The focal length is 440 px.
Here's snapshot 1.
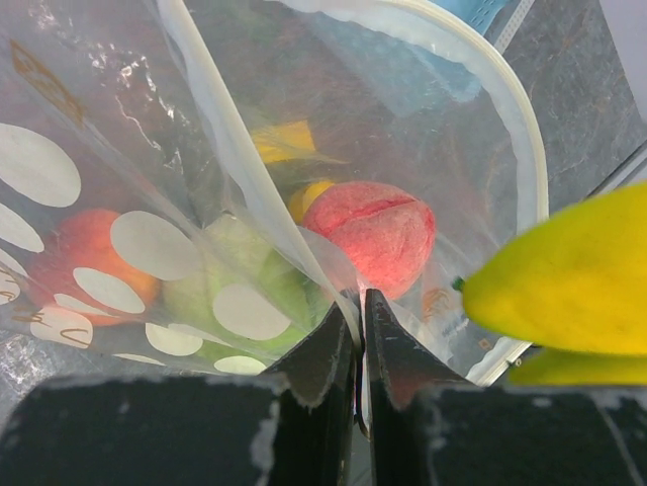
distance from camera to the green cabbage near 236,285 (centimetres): 26.7
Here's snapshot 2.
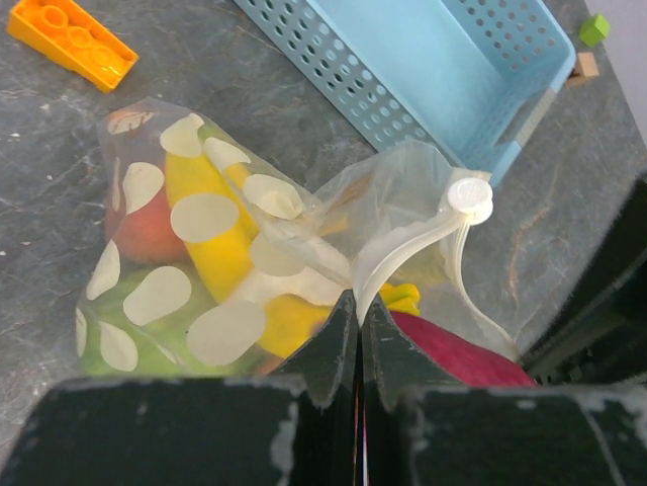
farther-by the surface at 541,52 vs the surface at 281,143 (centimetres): 5.6
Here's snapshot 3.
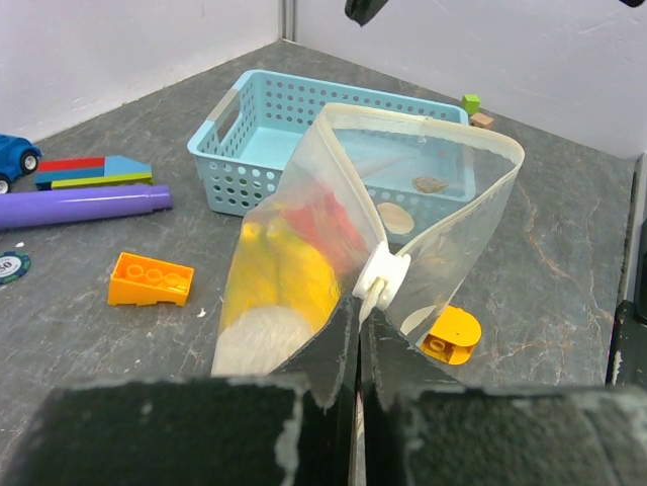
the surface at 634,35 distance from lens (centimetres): 60.7
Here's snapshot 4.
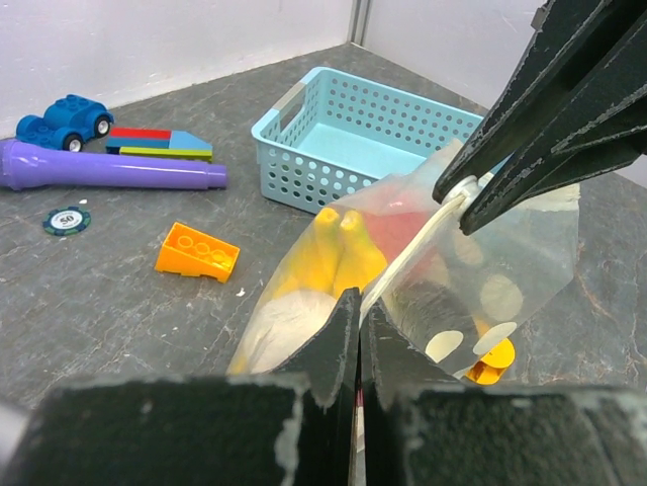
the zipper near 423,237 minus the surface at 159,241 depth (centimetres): -30.2
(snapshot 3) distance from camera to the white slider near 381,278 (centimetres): 13.3
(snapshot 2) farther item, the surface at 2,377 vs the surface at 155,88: surface at 155,88
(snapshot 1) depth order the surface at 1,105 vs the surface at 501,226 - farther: surface at 501,226
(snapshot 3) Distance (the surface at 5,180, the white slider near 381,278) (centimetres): 52.3
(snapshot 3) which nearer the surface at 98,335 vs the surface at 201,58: surface at 98,335
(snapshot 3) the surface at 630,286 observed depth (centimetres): 46.4
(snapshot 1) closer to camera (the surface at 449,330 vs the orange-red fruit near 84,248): orange-red fruit near 84,248
